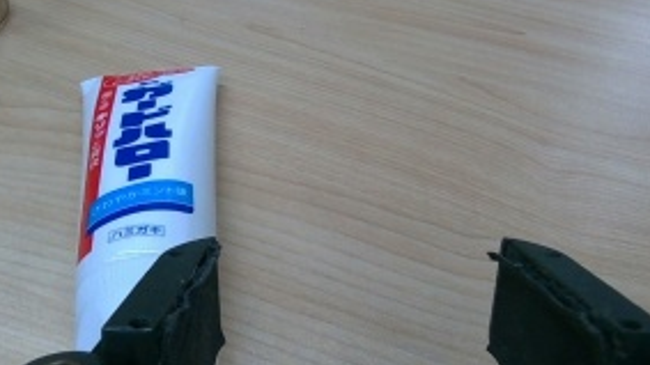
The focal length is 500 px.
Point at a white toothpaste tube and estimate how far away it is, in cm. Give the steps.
Pixel: (150, 154)
Edges: (82, 207), (213, 209)
Size in the image = √((213 − 82)² + (209 − 207)²) = 131 px
Actual size ≈ 3.9 cm
Depth = focal length × actual size / size in the image = 500 × 3.9 / 131 = 14.9 cm
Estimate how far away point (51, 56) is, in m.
0.25
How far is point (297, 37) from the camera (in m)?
0.26
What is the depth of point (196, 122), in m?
0.18
